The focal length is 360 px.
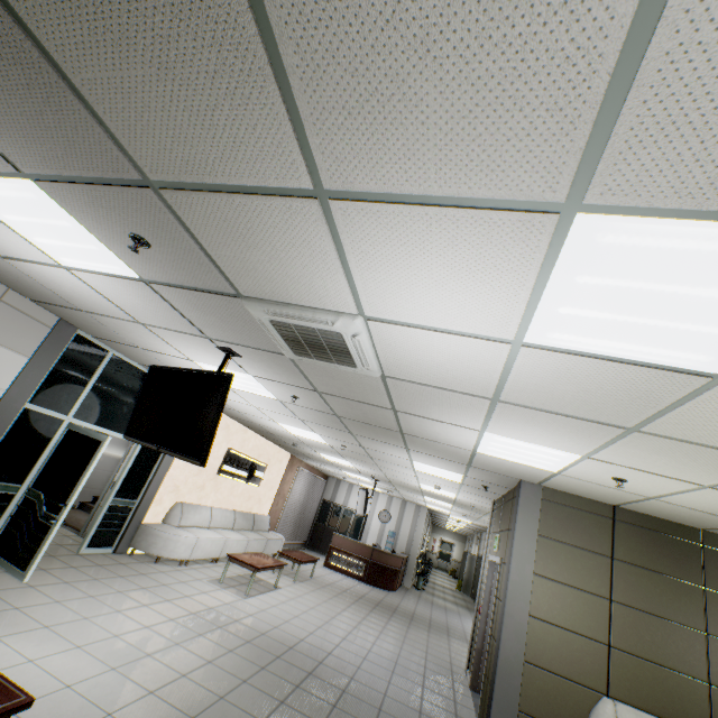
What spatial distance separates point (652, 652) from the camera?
433cm

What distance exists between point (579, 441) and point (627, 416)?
0.80m

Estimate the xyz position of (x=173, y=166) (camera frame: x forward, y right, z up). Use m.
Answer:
(1.73, -0.89, 0.93)

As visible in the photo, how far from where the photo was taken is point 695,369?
1.88 m

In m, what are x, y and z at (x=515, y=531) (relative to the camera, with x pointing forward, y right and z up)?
(5.13, 2.24, -2.46)

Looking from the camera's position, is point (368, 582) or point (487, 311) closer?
point (487, 311)

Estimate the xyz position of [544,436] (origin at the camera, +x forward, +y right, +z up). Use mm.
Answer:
(3467, 1793, -753)

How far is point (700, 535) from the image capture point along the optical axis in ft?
15.5

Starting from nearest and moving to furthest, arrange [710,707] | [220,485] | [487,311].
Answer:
[487,311] → [710,707] → [220,485]

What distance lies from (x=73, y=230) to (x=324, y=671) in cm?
611

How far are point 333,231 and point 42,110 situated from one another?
1.45m

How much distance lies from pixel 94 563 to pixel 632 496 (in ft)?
26.9

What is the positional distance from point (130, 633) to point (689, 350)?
6.09m

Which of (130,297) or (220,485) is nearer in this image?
(130,297)

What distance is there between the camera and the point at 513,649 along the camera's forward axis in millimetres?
4566

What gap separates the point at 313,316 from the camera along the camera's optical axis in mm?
2609

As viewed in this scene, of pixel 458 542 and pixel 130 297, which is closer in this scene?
pixel 130 297

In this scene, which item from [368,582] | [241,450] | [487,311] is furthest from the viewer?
[368,582]

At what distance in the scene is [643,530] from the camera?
192 inches

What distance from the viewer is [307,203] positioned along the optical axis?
5.49ft

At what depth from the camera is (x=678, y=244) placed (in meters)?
1.29

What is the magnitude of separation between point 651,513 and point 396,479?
6.37m

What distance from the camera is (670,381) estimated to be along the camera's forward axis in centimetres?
204
